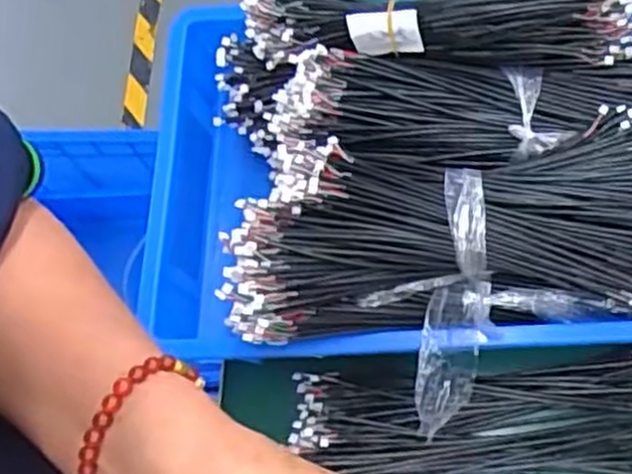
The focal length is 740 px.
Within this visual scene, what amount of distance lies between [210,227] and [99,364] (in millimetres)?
382

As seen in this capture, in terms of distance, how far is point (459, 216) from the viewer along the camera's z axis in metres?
0.502

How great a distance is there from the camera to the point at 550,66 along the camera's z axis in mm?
537

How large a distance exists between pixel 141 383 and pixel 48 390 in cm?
4.7

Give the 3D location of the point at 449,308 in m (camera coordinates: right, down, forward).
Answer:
(0.095, 0.051, 0.520)

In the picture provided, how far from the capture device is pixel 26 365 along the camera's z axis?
0.310 m

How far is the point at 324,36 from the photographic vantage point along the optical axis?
577 mm

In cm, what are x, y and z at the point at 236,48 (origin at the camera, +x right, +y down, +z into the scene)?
(-6.2, -15.6, 63.7)

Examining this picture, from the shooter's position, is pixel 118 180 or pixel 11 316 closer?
pixel 11 316

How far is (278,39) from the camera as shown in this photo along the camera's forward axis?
1.952ft

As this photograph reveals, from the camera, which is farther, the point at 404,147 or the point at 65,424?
the point at 404,147

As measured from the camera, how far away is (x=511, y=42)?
1.773 feet

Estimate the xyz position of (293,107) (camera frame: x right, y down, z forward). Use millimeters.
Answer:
(-14, -97, 572)

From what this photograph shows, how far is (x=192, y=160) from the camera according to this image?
667 mm

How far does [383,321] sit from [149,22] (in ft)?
4.399

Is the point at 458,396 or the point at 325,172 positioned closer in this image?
the point at 458,396

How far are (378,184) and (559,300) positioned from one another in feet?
0.500

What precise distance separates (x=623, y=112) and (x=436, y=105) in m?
0.138

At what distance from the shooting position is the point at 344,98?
562mm

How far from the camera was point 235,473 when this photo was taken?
0.756 ft

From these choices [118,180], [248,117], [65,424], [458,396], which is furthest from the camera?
[118,180]

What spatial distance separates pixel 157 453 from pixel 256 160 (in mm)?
425

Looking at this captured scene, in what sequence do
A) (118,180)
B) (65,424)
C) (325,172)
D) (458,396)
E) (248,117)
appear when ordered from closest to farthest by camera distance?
(65,424) → (458,396) → (325,172) → (248,117) → (118,180)
